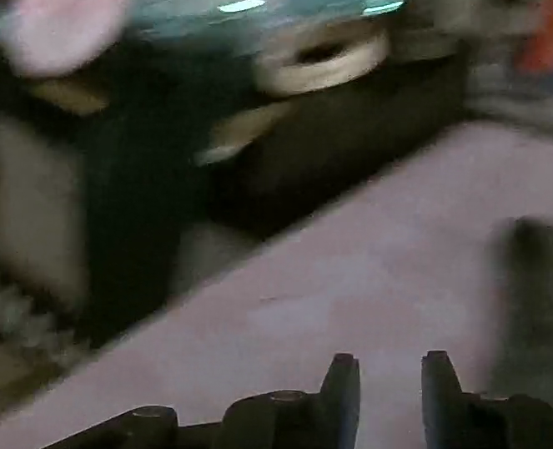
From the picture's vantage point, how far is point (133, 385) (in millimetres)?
215

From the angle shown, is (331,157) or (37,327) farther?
(37,327)

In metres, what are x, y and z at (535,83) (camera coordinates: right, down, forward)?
(0.266, -0.148, 0.596)

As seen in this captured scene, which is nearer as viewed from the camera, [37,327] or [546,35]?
[546,35]

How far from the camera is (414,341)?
0.251 metres

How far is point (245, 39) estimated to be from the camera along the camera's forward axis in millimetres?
377

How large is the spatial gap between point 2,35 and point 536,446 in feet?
1.411

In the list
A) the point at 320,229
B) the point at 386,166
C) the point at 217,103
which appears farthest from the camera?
the point at 386,166

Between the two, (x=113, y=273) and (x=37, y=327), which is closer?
(x=113, y=273)

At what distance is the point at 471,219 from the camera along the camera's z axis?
1.155 feet

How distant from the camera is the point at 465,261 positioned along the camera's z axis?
0.311 metres

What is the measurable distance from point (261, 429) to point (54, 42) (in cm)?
34.8

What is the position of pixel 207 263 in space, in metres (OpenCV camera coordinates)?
(-0.042, 0.023, 0.379)

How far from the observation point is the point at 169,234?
375mm

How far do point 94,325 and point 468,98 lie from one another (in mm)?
363

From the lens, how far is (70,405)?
0.202 metres

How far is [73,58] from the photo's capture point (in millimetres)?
377

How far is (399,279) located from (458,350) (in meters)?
0.053

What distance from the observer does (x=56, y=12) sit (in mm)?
371

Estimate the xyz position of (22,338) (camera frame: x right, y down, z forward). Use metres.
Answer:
(-0.381, 0.165, 0.859)

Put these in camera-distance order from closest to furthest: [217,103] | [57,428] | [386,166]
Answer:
[57,428] < [217,103] < [386,166]

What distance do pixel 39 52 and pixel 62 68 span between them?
0.76 inches

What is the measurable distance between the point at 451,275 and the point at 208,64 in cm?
19.0
